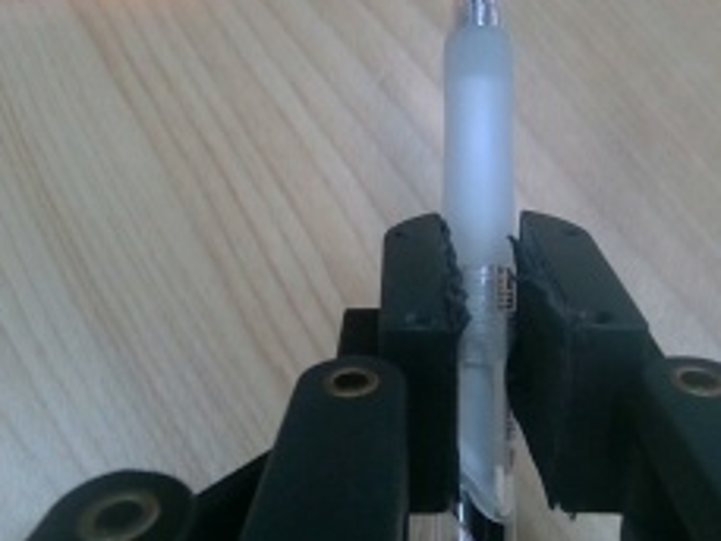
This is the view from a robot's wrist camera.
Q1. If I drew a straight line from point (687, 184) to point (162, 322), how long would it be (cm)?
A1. It's about 11.7 centimetres.

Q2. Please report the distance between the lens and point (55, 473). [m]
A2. 0.147 metres or so.

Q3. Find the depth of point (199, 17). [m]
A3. The camera is 0.181 metres from point (199, 17).

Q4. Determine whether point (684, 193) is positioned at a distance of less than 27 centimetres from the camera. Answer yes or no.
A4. yes

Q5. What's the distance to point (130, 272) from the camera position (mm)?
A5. I'd say 159 millimetres.

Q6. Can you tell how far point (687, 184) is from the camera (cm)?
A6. 14.1 centimetres, roughly.

